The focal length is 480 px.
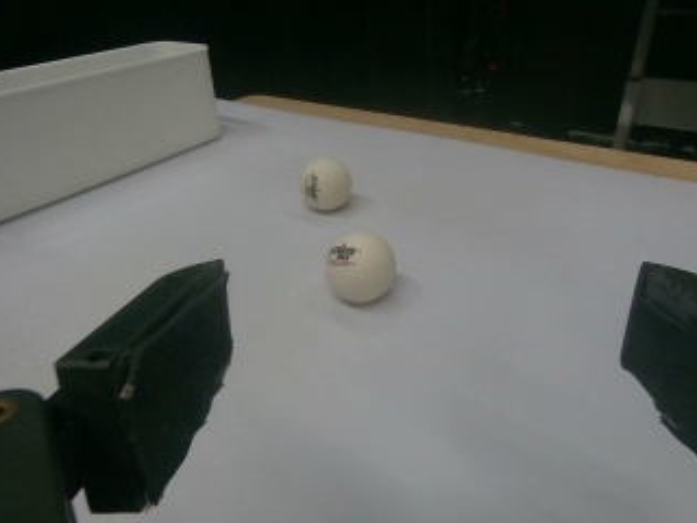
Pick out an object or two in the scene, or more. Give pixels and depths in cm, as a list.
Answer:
- long white bin [49,125]: 39.8 cm

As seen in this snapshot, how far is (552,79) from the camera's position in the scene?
76.35 inches

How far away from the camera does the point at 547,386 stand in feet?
0.69

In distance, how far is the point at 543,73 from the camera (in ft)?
6.38

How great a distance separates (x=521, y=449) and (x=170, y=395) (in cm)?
15.8

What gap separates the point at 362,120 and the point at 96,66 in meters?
0.30

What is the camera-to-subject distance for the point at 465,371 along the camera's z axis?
0.730 feet

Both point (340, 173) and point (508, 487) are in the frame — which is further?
point (340, 173)

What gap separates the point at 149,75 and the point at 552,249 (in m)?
0.39

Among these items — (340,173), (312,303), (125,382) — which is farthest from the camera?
(340,173)

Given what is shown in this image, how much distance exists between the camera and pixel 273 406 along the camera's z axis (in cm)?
21.8

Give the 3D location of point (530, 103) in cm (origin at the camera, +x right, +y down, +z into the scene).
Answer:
(80.3, -69.7, 203.5)

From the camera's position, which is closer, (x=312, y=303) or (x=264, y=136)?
(x=312, y=303)

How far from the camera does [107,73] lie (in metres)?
0.42

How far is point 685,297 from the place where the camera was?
70 mm

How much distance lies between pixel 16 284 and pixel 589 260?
37.0cm

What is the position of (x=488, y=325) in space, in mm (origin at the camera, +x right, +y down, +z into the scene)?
(74, 34, 246)

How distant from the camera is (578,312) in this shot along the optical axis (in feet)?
0.81
